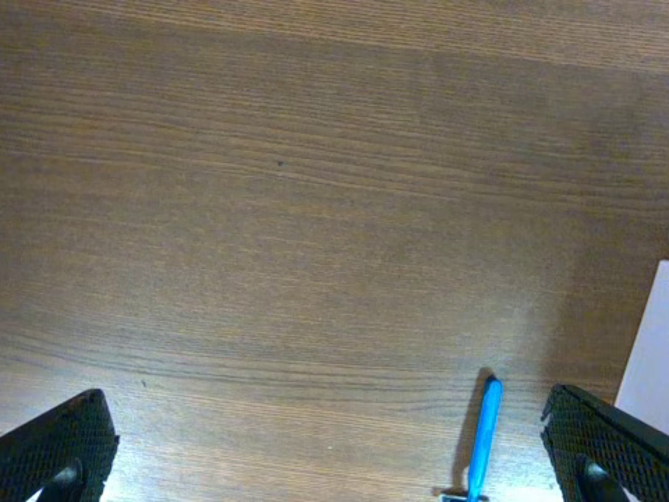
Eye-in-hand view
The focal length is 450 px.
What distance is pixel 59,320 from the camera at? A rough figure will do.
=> It's about 14 in away.
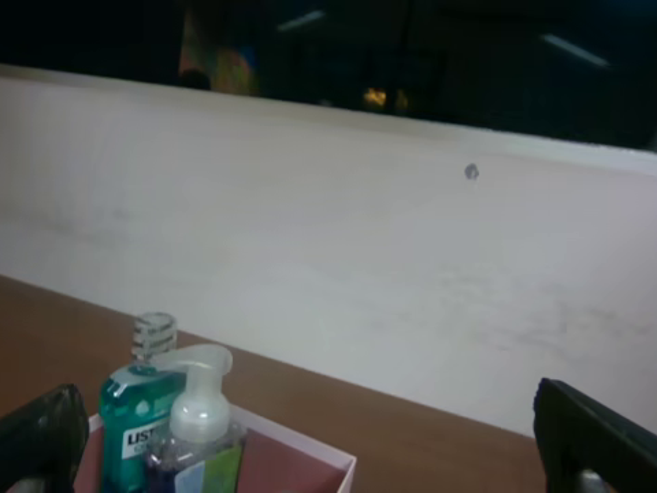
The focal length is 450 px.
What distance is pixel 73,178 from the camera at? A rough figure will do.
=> It's about 29 in away.
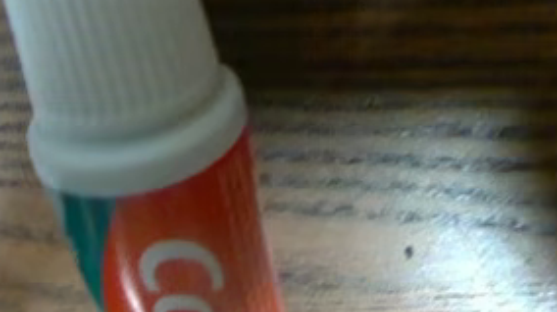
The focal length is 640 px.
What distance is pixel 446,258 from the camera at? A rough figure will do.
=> It's about 4 in away.
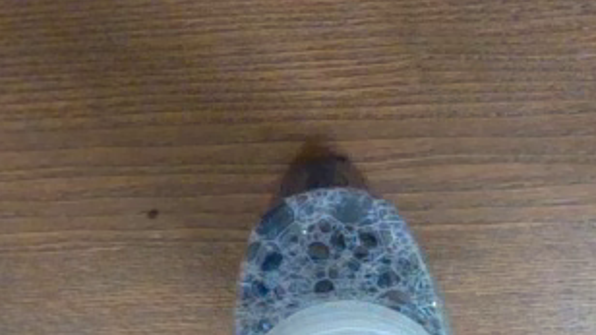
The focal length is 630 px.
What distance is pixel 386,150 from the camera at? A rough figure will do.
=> It's about 9 in away.
